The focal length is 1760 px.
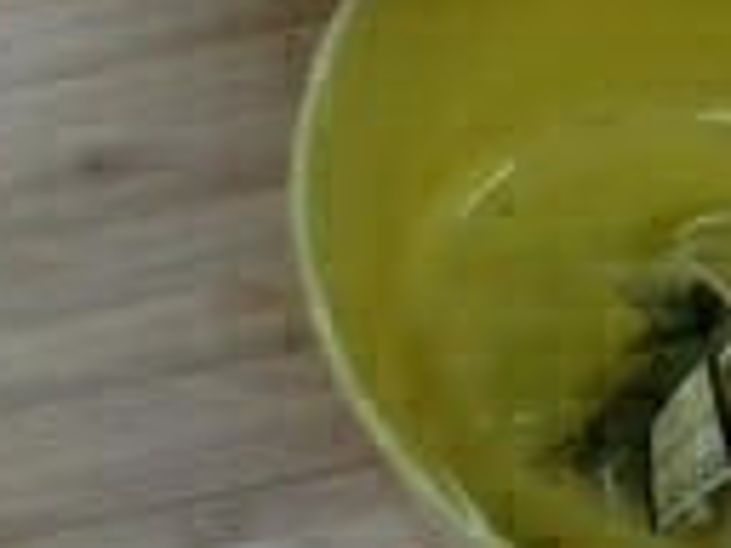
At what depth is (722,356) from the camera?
265mm

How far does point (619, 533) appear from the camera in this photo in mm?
268

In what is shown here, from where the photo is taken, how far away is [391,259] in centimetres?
26.8

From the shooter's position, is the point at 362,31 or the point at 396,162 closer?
the point at 362,31

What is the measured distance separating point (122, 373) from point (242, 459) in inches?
1.00

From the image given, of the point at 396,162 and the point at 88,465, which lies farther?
the point at 88,465

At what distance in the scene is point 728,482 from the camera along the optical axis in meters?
0.260

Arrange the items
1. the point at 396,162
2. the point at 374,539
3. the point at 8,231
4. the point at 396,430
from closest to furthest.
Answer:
the point at 396,430
the point at 396,162
the point at 374,539
the point at 8,231

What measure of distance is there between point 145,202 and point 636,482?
9.7cm

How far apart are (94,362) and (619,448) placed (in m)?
0.088

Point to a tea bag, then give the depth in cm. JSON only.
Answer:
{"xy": [711, 408], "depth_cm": 25.3}

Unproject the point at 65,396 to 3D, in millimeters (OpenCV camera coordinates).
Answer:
(-50, 20, 292)

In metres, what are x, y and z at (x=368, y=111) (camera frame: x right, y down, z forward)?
(0.000, -0.022, 0.237)

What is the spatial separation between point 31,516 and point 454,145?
0.091 metres

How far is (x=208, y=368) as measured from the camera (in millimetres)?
292

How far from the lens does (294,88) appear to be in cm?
31.1

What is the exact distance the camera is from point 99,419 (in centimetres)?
29.0

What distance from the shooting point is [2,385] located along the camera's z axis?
293 millimetres
